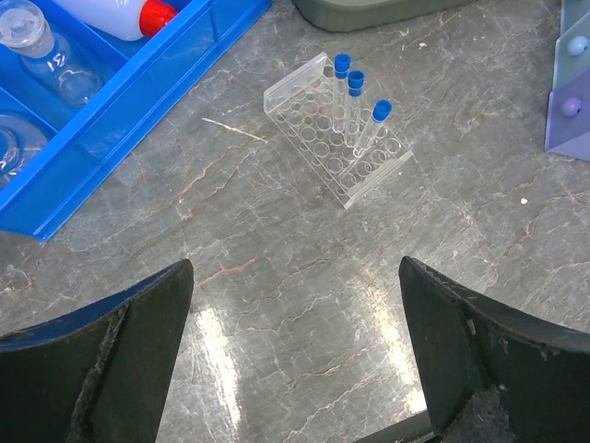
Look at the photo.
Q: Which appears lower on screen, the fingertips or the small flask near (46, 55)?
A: the fingertips
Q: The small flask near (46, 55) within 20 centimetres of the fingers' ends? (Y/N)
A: N
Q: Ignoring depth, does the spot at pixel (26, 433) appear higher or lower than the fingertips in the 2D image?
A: lower
